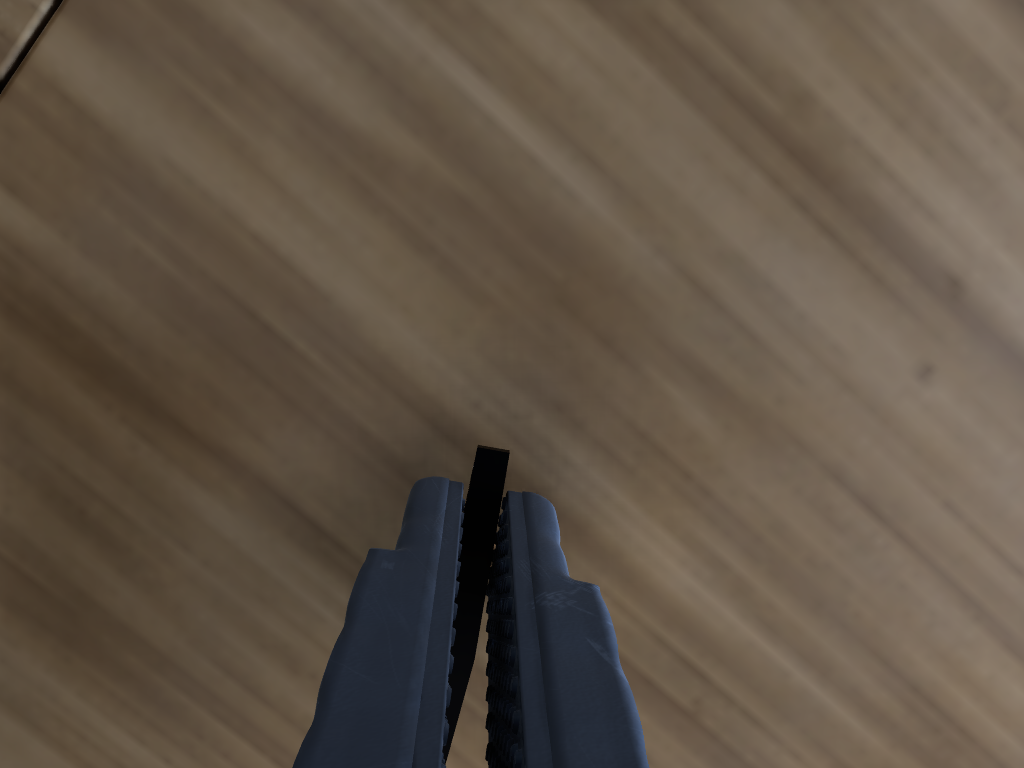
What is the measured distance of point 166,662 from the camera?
25.0cm

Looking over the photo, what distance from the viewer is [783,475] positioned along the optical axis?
0.736 feet

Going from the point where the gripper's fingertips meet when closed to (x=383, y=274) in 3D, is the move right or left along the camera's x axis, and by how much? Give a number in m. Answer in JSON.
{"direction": "left", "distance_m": 0.023}

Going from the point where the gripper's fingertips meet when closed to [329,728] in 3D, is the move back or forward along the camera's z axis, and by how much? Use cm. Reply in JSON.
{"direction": "back", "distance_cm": 10.0}

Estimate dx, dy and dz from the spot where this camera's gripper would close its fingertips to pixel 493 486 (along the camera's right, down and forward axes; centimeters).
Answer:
(0.4, -1.2, -0.8)

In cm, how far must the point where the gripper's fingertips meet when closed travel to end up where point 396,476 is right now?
3.5

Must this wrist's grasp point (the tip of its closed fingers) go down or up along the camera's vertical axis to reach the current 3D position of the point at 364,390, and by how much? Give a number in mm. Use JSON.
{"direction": "up", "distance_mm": 32}

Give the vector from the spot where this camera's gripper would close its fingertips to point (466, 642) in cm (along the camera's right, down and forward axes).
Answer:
(-0.2, 2.4, -0.2)

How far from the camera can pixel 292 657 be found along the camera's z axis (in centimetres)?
24.7

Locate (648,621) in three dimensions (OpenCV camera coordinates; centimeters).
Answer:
(3.6, 6.2, 23.7)

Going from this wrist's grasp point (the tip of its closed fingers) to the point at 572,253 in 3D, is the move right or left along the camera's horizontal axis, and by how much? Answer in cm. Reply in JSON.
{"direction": "right", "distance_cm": 2.2}

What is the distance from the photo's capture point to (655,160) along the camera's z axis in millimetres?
207

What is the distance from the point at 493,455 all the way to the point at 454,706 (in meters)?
0.059

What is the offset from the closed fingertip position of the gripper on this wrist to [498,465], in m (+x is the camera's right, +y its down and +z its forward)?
(0.005, -0.016, -0.008)

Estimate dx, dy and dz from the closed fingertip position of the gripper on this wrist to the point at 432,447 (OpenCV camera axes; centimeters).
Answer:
(-1.2, -1.8, 2.3)

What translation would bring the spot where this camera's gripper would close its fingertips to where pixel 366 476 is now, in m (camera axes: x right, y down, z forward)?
(-0.029, -0.010, 0.027)

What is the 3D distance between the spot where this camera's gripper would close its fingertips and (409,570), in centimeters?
5.6

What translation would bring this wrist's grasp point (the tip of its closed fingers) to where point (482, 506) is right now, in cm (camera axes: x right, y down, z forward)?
(0.2, -0.7, -0.7)
